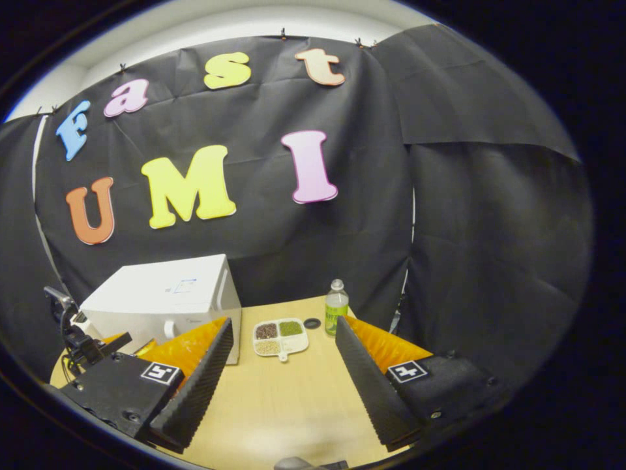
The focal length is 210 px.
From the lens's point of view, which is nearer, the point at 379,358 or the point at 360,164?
the point at 379,358

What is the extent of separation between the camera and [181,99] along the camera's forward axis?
1.735 feet

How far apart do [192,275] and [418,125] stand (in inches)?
41.96

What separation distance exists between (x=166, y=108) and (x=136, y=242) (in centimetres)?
63.6

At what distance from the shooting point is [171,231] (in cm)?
65.2

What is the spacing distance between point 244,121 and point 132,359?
82.6 centimetres

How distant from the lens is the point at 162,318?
0.982ft

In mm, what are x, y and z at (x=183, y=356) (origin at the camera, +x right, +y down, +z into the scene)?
(-62, 70, 73)

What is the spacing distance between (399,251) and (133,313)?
107.0 centimetres

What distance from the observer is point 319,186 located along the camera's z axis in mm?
771

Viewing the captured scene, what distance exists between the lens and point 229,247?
729 millimetres

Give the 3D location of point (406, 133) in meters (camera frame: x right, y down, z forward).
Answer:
(0.461, -0.531, 0.800)

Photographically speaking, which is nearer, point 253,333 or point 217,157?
point 253,333

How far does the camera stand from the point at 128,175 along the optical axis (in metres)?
0.533

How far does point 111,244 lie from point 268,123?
2.702ft

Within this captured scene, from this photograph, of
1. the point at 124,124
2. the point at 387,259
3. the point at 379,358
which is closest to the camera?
the point at 379,358

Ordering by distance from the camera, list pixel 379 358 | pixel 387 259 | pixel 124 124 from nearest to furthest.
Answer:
pixel 379 358
pixel 124 124
pixel 387 259

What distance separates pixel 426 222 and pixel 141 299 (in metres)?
1.093

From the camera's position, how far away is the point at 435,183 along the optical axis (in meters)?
0.758

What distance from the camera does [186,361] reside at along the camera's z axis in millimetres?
69

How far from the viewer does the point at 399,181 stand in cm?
87.2

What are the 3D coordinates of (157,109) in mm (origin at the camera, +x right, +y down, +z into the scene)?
(-587, -589, 508)

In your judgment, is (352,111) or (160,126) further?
(352,111)
